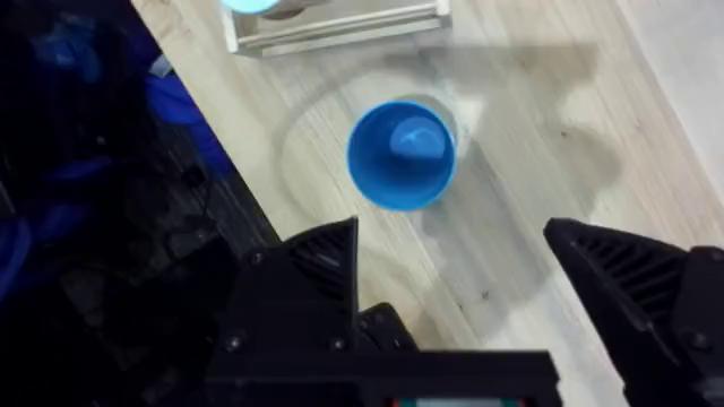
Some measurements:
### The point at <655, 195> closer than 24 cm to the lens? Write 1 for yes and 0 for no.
0

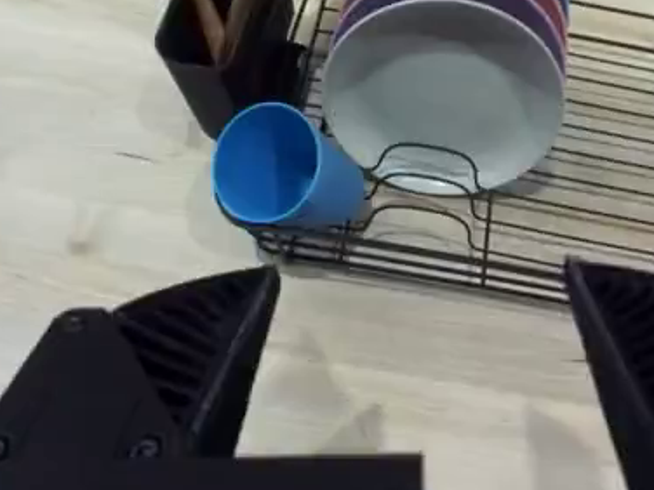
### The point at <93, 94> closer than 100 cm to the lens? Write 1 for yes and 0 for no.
1

